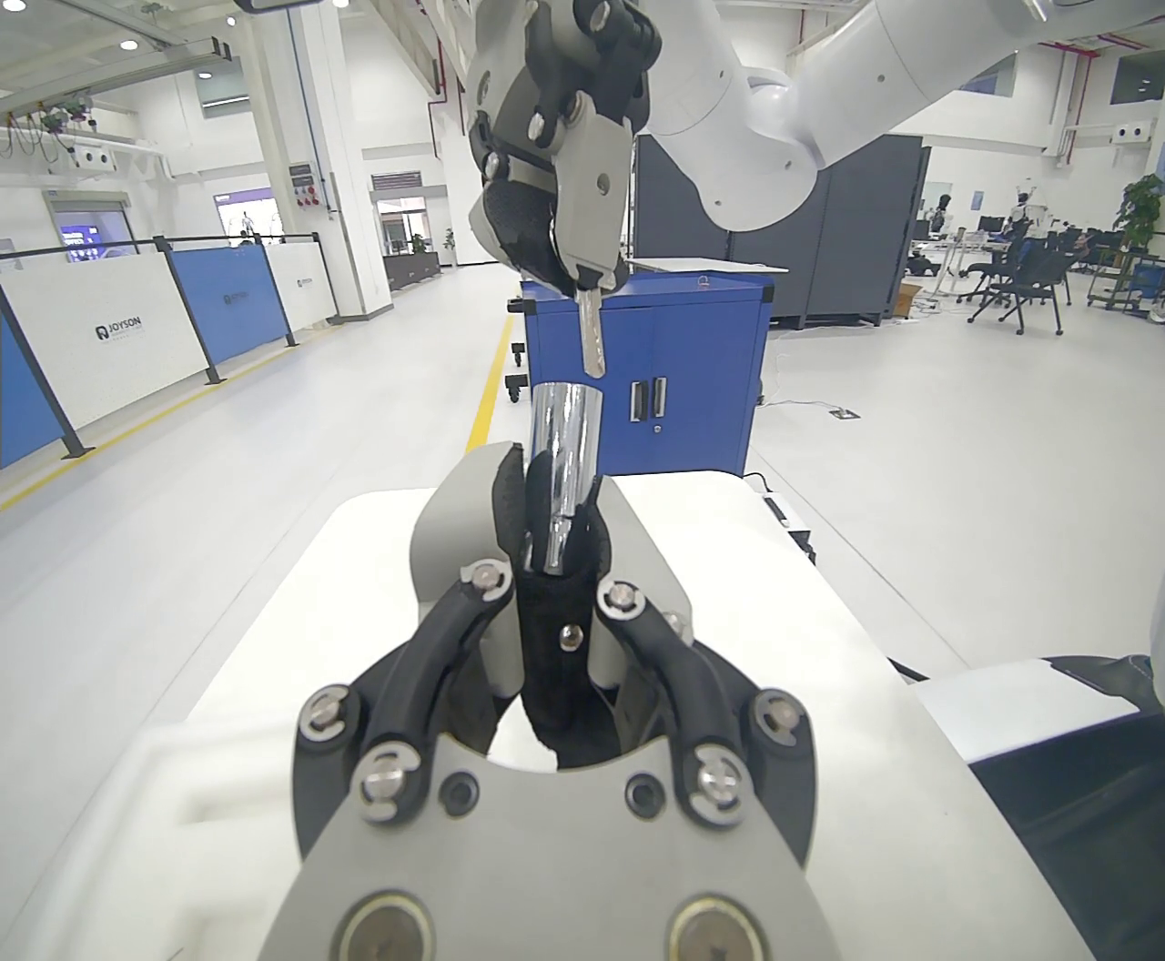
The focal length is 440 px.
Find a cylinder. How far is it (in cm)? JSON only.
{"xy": [568, 411], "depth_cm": 11.5}
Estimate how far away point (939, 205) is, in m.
5.160
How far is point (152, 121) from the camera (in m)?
4.603
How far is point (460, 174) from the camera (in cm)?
641.9
